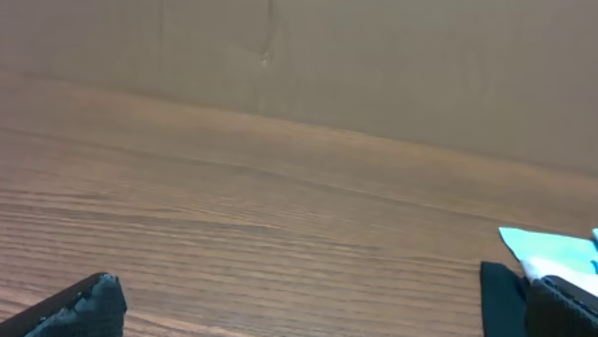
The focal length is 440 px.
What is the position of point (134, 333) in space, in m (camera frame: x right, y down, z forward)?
(-0.109, 0.110, 0.303)

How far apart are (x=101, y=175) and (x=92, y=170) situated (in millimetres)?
15

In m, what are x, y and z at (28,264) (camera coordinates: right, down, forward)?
(-0.203, 0.072, 0.343)

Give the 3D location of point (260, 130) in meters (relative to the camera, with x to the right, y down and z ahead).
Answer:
(-0.052, -0.053, 0.600)

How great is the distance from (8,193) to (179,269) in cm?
18.8

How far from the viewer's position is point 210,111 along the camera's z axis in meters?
0.631

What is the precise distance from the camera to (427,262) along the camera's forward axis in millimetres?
401

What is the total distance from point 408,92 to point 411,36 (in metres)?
0.079

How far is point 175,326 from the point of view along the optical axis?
1.018 ft

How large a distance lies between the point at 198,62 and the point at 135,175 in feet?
0.738

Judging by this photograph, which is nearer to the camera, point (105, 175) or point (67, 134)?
point (105, 175)

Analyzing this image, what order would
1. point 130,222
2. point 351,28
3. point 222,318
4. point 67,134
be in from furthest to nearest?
point 351,28 > point 67,134 > point 130,222 > point 222,318

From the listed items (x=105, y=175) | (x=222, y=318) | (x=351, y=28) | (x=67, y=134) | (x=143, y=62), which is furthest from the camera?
(x=143, y=62)

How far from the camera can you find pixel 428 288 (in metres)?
0.374

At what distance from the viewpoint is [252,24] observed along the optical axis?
587mm

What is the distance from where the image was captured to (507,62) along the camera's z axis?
567 millimetres

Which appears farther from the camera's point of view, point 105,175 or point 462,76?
point 462,76

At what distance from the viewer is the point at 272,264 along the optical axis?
37.6 centimetres

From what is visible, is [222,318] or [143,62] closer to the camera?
[222,318]

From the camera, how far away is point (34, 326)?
0.072m

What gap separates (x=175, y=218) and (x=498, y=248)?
12.56 inches

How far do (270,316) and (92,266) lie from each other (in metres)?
0.143

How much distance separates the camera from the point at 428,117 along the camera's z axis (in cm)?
61.4
